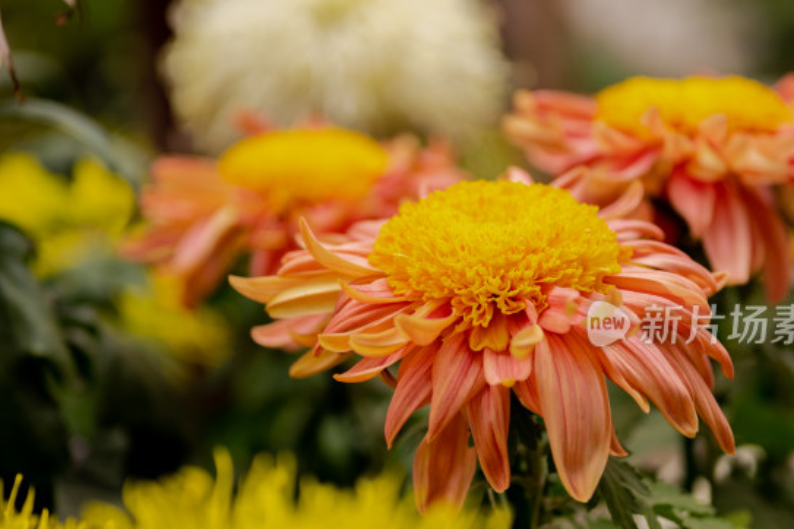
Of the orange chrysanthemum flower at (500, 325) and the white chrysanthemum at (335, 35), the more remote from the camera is the white chrysanthemum.
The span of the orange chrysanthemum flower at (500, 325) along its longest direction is 84 mm.
